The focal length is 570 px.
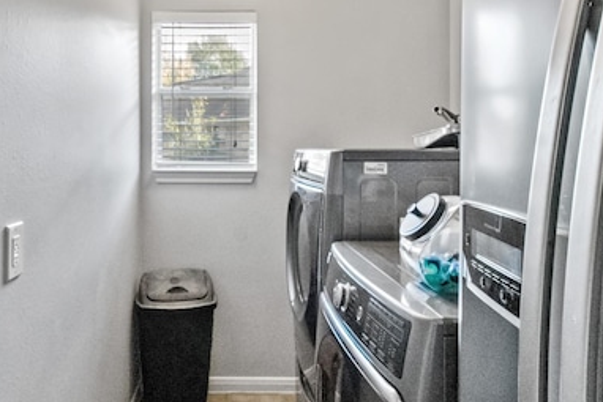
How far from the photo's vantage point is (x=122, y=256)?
8.45ft

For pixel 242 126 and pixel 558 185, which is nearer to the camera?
pixel 558 185

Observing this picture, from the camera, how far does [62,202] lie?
1603 mm

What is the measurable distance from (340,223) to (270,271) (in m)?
1.26

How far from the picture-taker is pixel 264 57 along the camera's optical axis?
3.16 metres

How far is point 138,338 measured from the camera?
9.72 ft

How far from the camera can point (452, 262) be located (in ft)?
4.63

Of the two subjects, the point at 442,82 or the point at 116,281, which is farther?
the point at 442,82

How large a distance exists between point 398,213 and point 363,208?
127 mm

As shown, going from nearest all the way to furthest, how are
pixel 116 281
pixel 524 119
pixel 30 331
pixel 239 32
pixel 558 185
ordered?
1. pixel 558 185
2. pixel 524 119
3. pixel 30 331
4. pixel 116 281
5. pixel 239 32

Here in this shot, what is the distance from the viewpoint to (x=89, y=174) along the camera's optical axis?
1922 millimetres

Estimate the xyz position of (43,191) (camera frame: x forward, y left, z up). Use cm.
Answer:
(143, 69, 2)

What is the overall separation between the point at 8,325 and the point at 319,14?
249 centimetres

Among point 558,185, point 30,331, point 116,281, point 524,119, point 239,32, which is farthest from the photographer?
point 239,32

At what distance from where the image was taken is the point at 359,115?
10.7 ft

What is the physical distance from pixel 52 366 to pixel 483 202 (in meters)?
1.25

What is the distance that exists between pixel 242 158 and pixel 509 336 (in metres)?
2.33

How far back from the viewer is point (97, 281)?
209 cm

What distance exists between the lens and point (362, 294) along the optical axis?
1464 millimetres

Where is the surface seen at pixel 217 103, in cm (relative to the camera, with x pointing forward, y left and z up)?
(317, 48, 56)

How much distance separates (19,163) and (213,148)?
193 centimetres

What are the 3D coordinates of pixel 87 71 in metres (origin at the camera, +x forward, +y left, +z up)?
(1.89, 0.75, 0.45)

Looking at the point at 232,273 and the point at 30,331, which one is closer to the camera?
the point at 30,331
